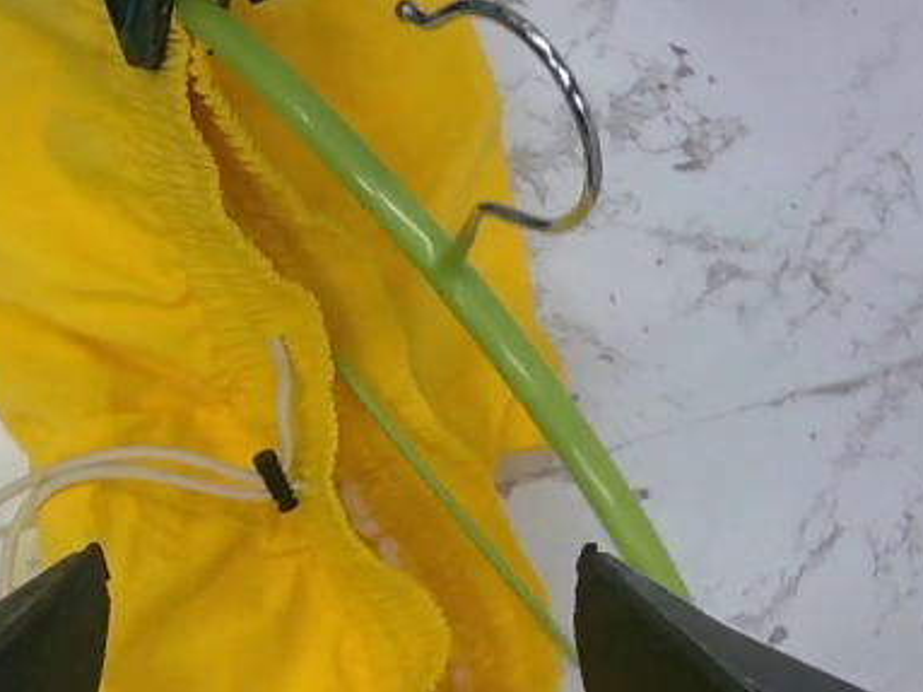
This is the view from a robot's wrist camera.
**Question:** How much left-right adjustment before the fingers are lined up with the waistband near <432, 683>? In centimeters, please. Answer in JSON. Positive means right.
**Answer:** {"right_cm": 3.1}

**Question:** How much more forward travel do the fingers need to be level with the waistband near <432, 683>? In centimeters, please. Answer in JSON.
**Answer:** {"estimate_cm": 7.4}

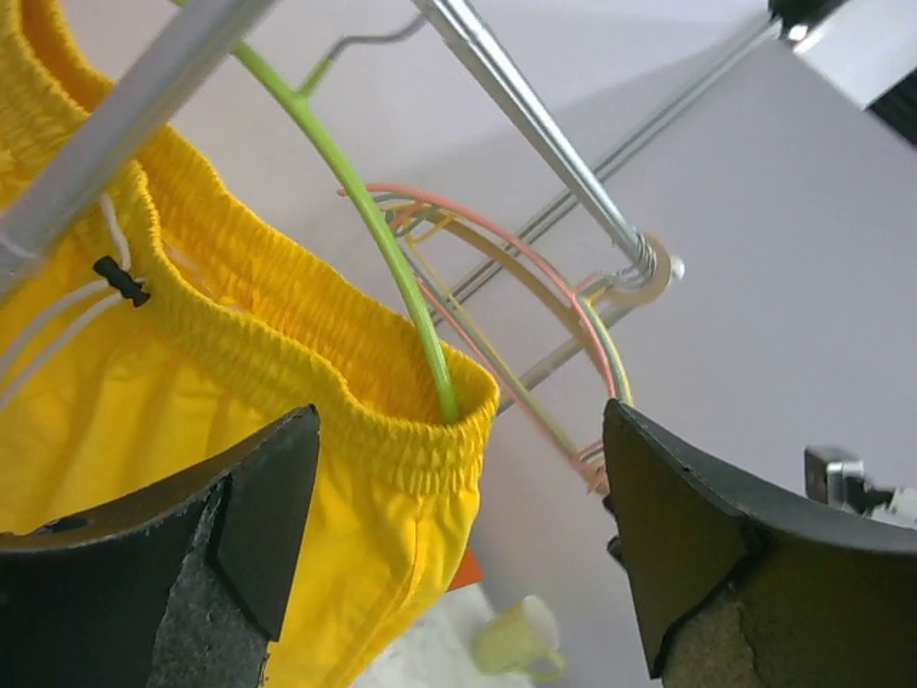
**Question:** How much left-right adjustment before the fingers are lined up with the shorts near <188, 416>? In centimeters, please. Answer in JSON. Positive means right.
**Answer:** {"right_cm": -12.8}

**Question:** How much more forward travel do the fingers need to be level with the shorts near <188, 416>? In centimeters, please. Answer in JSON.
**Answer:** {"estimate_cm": 6.0}

